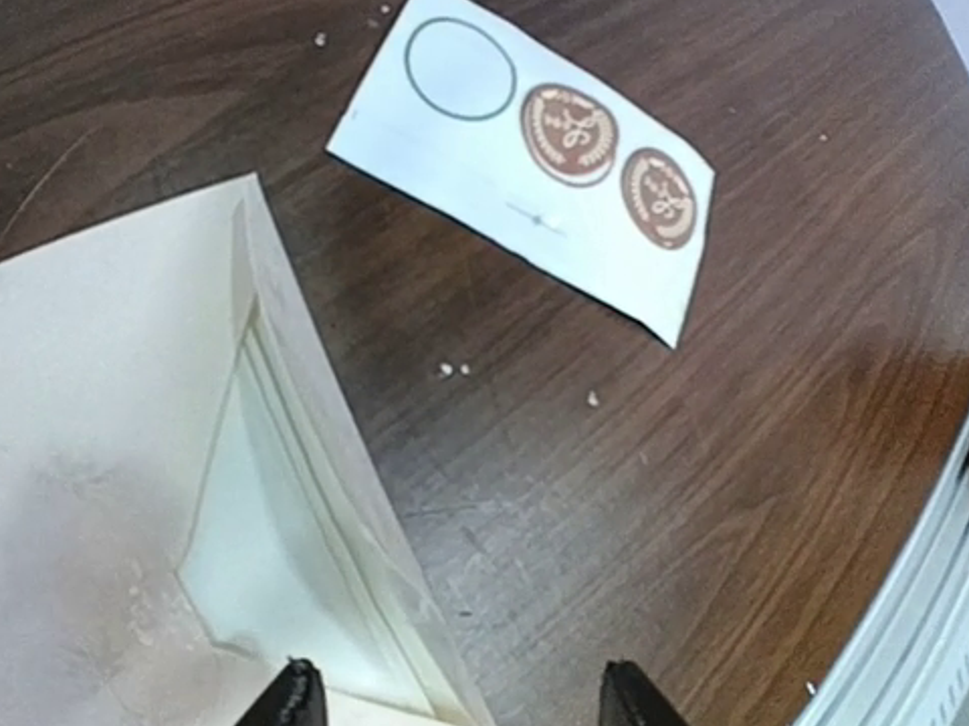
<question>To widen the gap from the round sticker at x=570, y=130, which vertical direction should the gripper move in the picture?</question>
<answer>Down.</answer>
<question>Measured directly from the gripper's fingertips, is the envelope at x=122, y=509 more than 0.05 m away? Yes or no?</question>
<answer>Yes.</answer>
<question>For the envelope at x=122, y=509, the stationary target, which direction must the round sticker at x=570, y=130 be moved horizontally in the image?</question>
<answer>Left.</answer>
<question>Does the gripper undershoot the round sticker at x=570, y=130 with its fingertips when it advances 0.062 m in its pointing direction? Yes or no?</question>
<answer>Yes.</answer>
